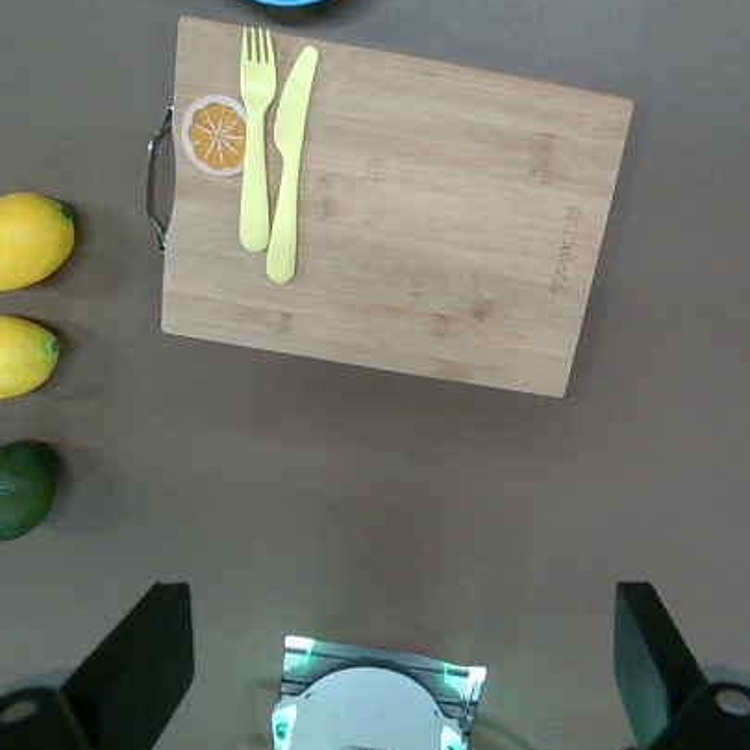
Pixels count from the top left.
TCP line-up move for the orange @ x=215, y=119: 0.157 metres left, 0.179 metres up
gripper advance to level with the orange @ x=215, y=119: 0.362 metres
